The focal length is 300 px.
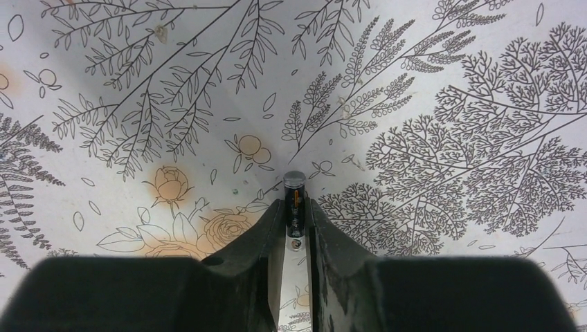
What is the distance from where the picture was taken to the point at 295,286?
0.583 ft

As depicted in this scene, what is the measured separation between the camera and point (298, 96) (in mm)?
127

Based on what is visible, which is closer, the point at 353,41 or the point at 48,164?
the point at 353,41

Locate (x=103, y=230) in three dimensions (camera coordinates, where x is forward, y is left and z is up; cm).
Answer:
(15.6, 10.1, -3.2)

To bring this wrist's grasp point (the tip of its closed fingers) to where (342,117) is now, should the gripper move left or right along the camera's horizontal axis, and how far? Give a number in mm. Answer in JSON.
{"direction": "right", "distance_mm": 21}

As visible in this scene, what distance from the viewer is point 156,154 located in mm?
137

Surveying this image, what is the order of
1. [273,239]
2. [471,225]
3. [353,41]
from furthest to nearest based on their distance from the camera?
[471,225]
[353,41]
[273,239]

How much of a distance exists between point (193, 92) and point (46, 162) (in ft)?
0.26

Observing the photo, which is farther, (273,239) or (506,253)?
(506,253)

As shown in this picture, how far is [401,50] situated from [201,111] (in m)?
0.09

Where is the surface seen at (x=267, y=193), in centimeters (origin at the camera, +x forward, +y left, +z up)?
(14.8, 1.4, -1.2)

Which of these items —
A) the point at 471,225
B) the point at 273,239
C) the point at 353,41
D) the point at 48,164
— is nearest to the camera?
the point at 273,239

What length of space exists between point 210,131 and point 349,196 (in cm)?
7.4

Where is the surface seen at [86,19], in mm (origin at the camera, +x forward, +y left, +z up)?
(111, 79, 56)

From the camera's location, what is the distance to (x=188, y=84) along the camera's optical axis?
123 mm

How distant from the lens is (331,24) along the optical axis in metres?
0.11

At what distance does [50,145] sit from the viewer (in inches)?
5.27

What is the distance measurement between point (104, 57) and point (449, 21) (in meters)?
0.14

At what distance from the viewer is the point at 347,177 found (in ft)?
0.48

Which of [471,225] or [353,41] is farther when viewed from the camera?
[471,225]

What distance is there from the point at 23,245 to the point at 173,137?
0.363ft

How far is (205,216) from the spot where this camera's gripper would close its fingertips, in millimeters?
46

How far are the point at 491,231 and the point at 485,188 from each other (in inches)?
1.17

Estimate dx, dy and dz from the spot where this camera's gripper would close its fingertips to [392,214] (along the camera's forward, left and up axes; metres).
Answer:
(0.006, -0.051, -0.005)

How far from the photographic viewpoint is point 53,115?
0.419ft

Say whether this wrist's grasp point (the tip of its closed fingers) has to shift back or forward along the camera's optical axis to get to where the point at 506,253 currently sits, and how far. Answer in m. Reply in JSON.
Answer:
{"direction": "forward", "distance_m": 0.021}

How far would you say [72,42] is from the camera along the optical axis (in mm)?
115
